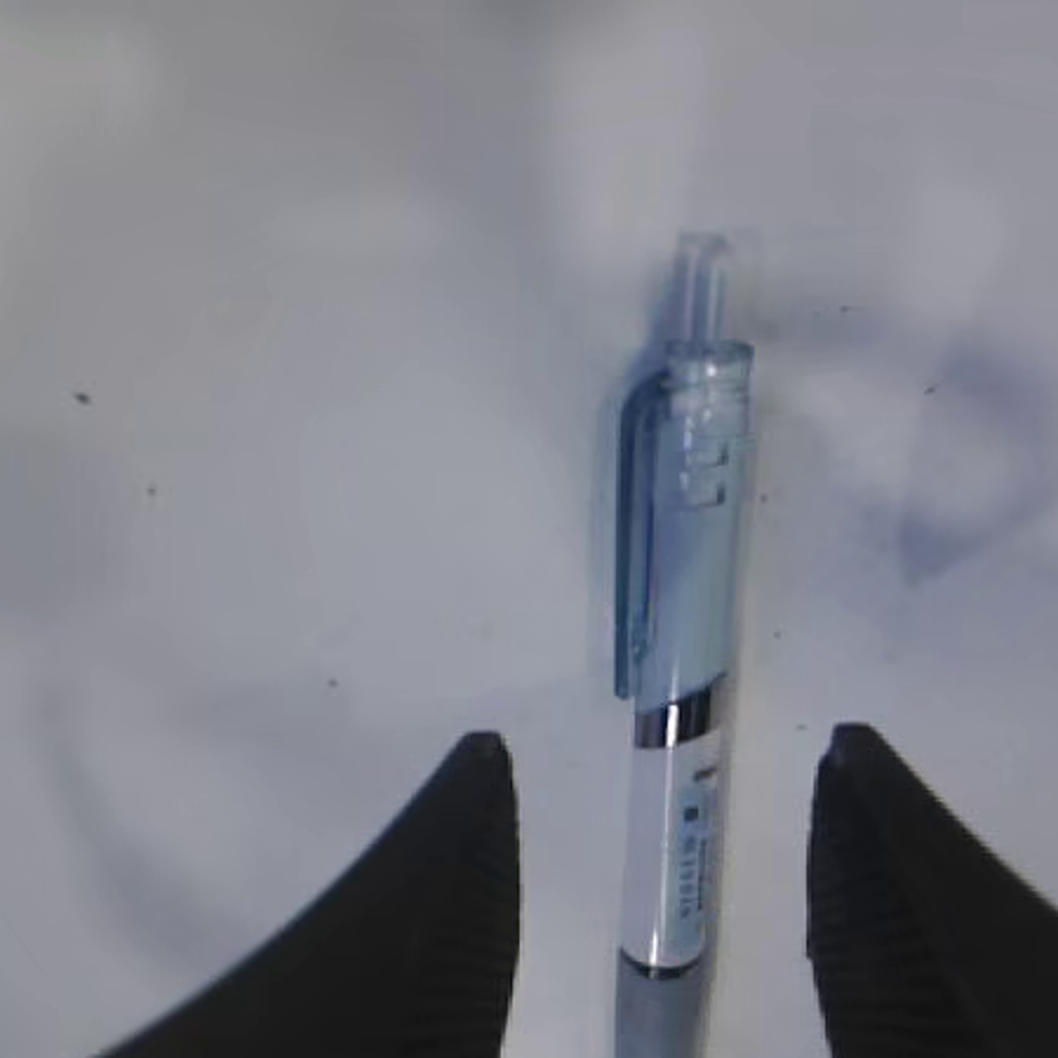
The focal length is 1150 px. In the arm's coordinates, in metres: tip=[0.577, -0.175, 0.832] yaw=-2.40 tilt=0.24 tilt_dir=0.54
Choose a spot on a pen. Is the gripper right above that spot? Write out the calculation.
Pen: pixel (685, 429)
Spot straight below the gripper: (697, 647)
Gap right in the picture ≈ -0.003 m
Gap up in the picture ≈ 0.027 m
Picture right, in the arm's axes = (cos(yaw), sin(yaw)) = (cos(-2.40), sin(-2.40)) = (-0.737, -0.675)
Picture up, in the arm's axes = (-sin(yaw), cos(yaw)) = (0.675, -0.737)
Move = gap right * picture right + gap up * picture up = -0.003 * (-0.737, -0.675) + 0.027 * (0.675, -0.737) = (0.020, -0.018) m
Target = tip + move = (0.577, -0.175) + (0.020, -0.018) = (0.597, -0.193) m
Length of the move = sqrt(0.020^2 + (-0.018)^2) = 0.027 m
Lined up (within 0.02 m)? 0.027 >= 0.02, so no
